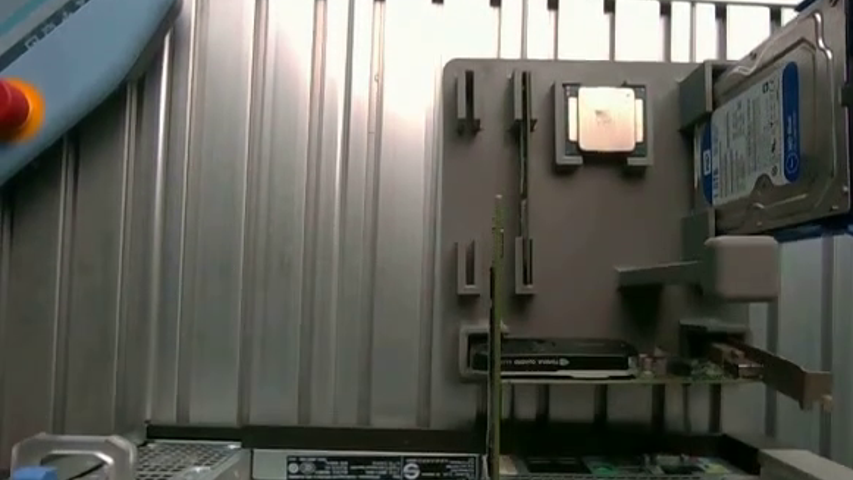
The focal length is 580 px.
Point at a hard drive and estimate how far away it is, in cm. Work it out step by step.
Pixel: (793, 141)
Opposite edges: (792, 231), (800, 13)
Size in pixels = √((800 − 792)² + (231 − 13)²) = 218 px
Physical size ≈ 10.4 cm
Distance from the camera = focal length × physical size / size in pixels = 580 × 10.4 / 218 = 27.7 cm
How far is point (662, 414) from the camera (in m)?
0.393
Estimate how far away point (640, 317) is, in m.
0.386
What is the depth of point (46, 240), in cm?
37.6
